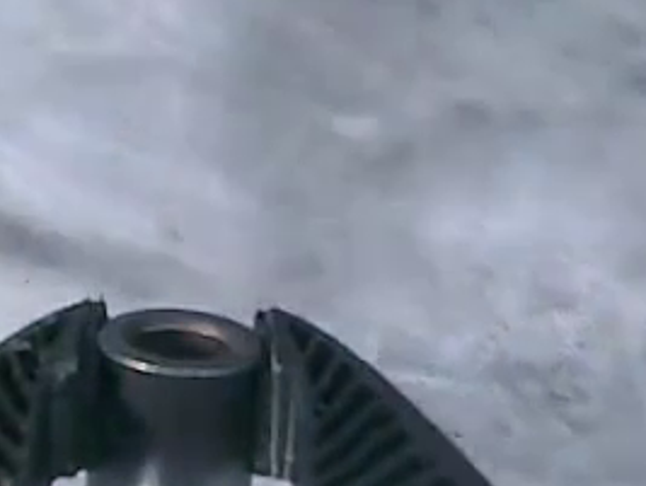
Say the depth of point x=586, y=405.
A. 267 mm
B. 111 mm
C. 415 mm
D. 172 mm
D. 172 mm
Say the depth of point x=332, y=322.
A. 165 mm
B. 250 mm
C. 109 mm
A. 165 mm
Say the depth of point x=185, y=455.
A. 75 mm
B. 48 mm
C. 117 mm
C. 117 mm
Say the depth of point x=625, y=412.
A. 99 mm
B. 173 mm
B. 173 mm
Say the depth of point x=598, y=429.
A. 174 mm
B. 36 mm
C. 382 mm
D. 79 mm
A. 174 mm
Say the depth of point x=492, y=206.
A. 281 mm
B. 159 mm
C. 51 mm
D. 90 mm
B. 159 mm
